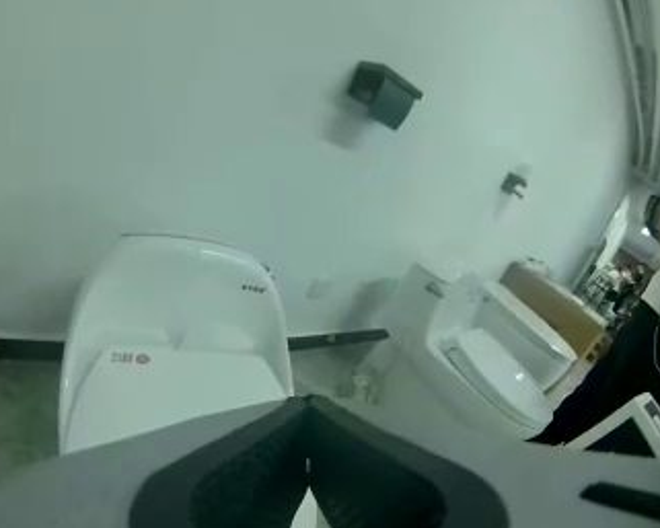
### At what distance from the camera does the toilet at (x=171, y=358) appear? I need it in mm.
It's roughly 494 mm from the lens.

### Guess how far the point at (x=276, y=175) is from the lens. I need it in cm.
It's about 82.6 cm away.

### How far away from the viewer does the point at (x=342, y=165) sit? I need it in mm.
921 mm.

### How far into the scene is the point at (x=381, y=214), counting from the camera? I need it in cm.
Looks like 114.2 cm.

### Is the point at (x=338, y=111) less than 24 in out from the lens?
no

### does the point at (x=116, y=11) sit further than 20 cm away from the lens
yes

